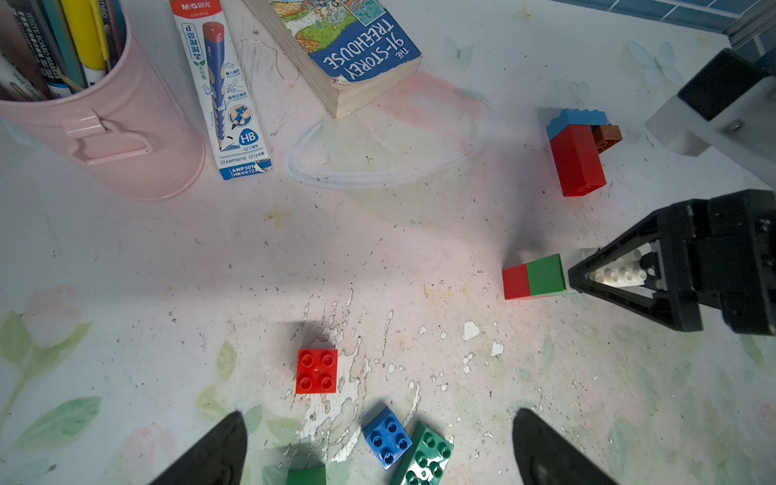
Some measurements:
How much more must the gripper move forward for its fingers to be level with the book near 348,49? Roughly is fine. -> 295 mm
Work out whether, in its camera frame, the gripper shifts up or down to point straight at the pink pen cup near 104,126. -> up
how far to the pencil box near 223,92 from the fingertips
Roughly is fine. -> 314 mm
How far laterally do the gripper fingers have to travel to be aligned with the pink pen cup near 104,126? Roughly is fine. -> 168 mm to the left
Quick sanity check: is the red square near 316,372 closer than 240 mm to the end effector tips? -> yes
How deep is the blue square near 388,438 relative to the fingertips, in the gripper's pointing direction? Roughly is fine. -> 85 mm
Work out how much the end effector should move sideways and vertically to point at the book near 348,49. Roughly is fine. -> 33 mm to the left, then 144 mm up
